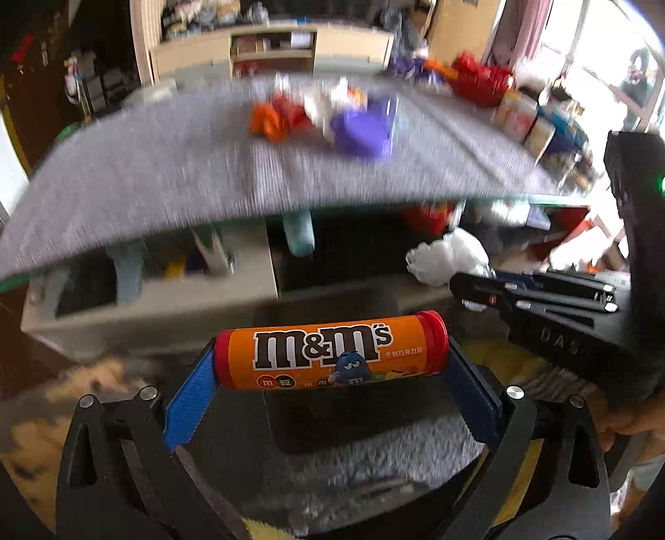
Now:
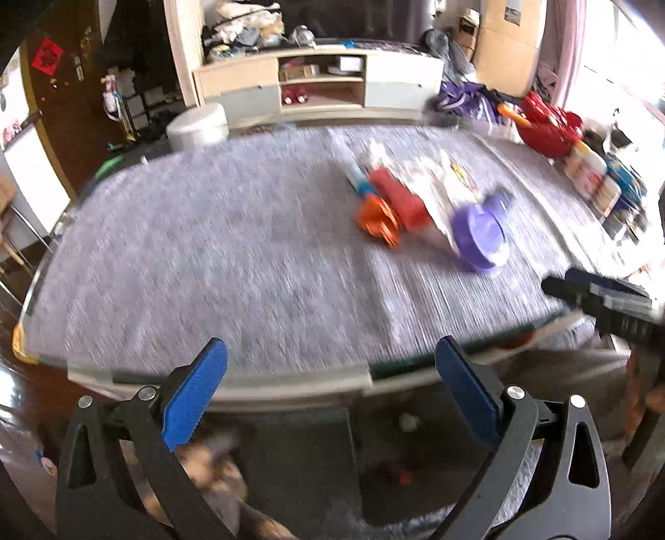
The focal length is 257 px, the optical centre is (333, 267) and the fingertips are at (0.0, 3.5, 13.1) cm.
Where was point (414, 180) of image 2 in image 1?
[303, 95]
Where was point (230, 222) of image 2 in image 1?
[154, 145]
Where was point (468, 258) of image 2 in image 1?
[343, 145]
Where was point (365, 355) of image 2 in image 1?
[230, 210]
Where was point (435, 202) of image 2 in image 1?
[316, 106]
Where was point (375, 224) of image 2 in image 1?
[261, 125]
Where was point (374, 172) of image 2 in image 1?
[274, 97]
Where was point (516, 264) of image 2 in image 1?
[408, 161]
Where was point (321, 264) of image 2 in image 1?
[213, 155]
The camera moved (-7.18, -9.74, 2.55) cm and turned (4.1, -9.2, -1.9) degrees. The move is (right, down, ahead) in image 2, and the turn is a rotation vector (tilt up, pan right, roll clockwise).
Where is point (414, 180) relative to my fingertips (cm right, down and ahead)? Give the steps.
Same point in image 1: (303, 95)
Lens distortion: too large to triangulate
Depth ≈ 24.2 cm
Right of the camera ≈ 8.3 cm
Down from the camera ≈ -8.8 cm
From the fingertips = (right, down, depth) − fingertips = (8.3, -8.8, 24.2) − (0.0, 3.5, 13.1) = (8.3, -12.3, 11.1) cm
Between the fingers? no
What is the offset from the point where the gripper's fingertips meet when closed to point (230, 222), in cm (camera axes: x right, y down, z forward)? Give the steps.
Same point in image 1: (154, 145)
Lens distortion: too large to triangulate
Depth ≈ 26.4 cm
Right of the camera ≈ -11.4 cm
Down from the camera ≈ -5.0 cm
From the fingertips = (right, down, depth) − fingertips = (-11.4, -5.0, 26.4) − (0.0, 3.5, 13.1) = (-11.4, -8.5, 13.3) cm
Between the fingers? no
